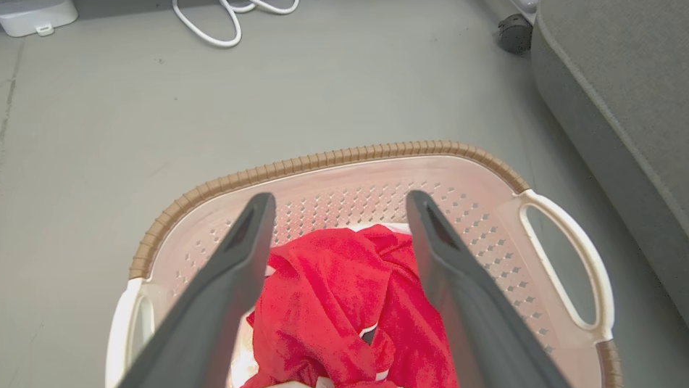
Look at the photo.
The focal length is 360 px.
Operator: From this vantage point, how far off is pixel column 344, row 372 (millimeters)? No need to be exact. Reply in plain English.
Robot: Seen from the camera, pixel column 344, row 372 lies at a depth of 239 mm.
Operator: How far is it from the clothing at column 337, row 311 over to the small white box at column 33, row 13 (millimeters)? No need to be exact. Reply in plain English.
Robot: The estimated distance from the small white box at column 33, row 13 to the clothing at column 337, row 311 is 560 mm.
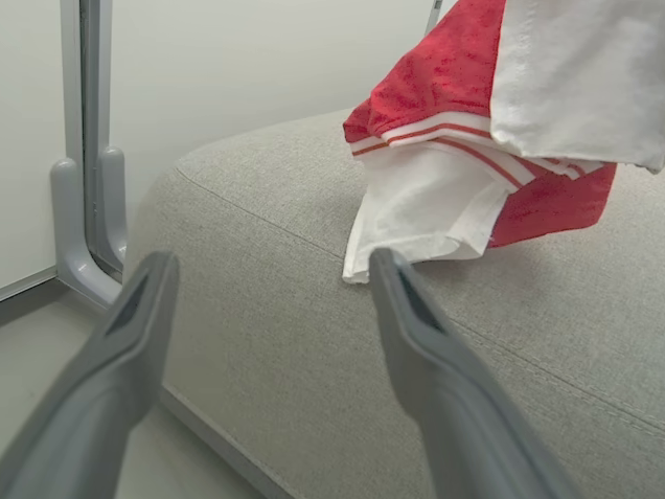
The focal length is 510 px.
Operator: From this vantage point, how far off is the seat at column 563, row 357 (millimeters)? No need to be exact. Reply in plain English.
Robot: Seen from the camera, the seat at column 563, row 357 lies at a depth of 325 mm.
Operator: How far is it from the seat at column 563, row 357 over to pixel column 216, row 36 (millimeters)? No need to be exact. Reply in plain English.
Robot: The estimated distance from pixel column 216, row 36 to the seat at column 563, row 357 is 702 mm.
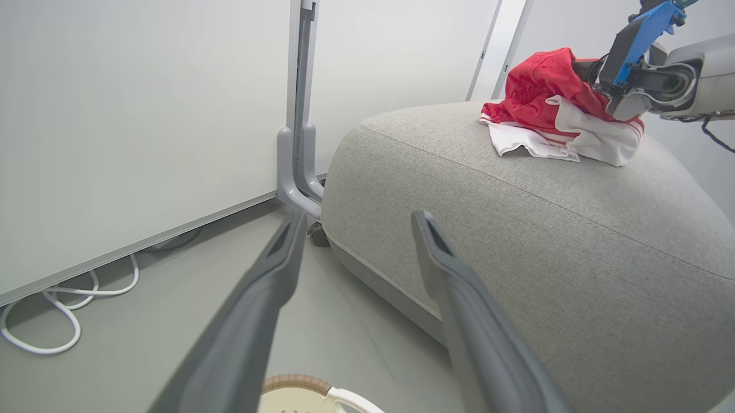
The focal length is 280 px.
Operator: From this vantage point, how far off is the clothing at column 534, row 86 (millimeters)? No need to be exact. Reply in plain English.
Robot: Seen from the camera, the clothing at column 534, row 86 lies at a depth of 374 mm.
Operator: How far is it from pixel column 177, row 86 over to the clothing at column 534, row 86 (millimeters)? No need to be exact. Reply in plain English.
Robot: The estimated distance from the clothing at column 534, row 86 to pixel column 177, row 86 is 538 mm.
